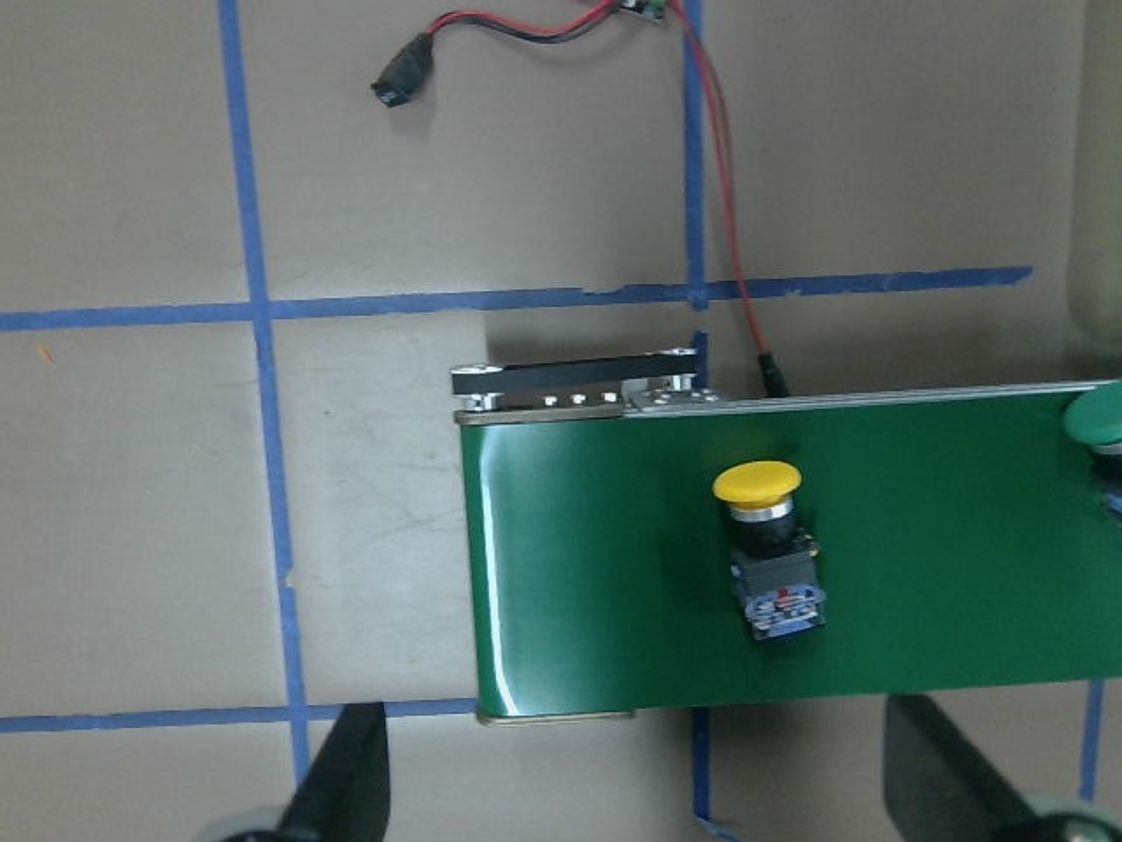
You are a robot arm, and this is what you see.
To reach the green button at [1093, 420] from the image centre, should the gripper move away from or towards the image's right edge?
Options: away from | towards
towards

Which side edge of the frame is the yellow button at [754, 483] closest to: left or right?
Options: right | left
right

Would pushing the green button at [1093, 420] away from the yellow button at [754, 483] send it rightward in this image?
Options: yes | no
yes

